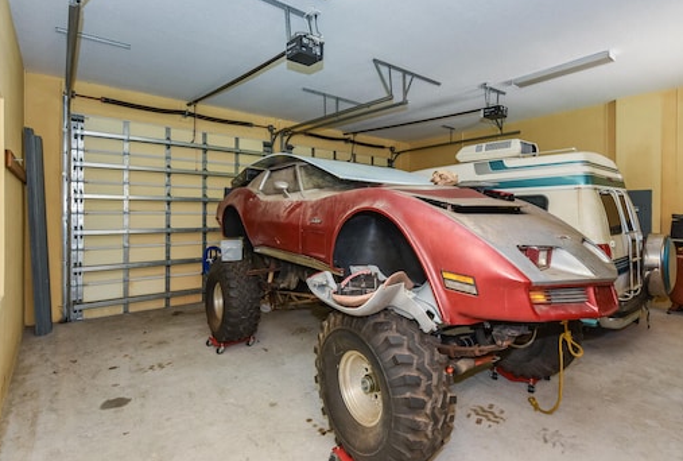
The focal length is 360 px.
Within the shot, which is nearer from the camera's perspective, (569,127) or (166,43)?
(166,43)

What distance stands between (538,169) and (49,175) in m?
7.23

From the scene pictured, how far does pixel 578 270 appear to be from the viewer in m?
2.09

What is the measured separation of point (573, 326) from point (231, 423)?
2917 millimetres

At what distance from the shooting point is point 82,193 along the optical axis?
5885mm

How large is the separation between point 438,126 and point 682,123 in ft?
14.4

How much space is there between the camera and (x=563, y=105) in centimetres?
721

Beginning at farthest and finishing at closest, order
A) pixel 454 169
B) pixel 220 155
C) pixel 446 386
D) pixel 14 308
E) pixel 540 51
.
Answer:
pixel 220 155 → pixel 454 169 → pixel 540 51 → pixel 14 308 → pixel 446 386

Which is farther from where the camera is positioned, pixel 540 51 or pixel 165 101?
pixel 165 101

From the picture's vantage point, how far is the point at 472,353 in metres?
2.41

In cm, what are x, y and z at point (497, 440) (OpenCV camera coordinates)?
(116, 156, 266)

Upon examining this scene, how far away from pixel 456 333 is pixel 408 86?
4.44 m

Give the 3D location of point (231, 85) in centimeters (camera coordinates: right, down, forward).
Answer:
(-164, -216, 547)

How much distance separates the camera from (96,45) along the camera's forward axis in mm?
4695

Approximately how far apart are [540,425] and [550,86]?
5536 mm

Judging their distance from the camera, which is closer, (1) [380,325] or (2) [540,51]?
(1) [380,325]

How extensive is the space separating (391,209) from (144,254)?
5662mm

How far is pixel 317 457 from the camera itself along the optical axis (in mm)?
2446

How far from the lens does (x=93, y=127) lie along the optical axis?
6020mm

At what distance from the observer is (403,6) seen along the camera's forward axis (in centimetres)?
372

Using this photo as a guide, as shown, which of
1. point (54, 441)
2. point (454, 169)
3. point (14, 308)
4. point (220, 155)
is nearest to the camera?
point (54, 441)

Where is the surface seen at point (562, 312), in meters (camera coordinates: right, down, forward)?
(1.18, 0.44, 1.91)

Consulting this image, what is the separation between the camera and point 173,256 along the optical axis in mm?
6844
